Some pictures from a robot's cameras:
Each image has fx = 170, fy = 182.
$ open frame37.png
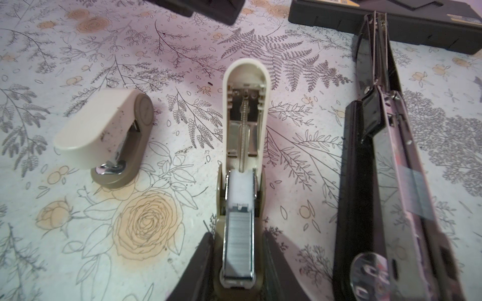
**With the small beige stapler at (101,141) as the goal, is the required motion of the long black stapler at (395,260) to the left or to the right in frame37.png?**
left

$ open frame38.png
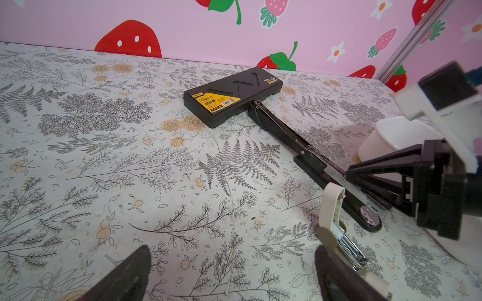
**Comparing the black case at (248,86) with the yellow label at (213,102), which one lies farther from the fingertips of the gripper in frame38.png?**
black case

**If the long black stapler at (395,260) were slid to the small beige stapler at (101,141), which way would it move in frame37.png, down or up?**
up

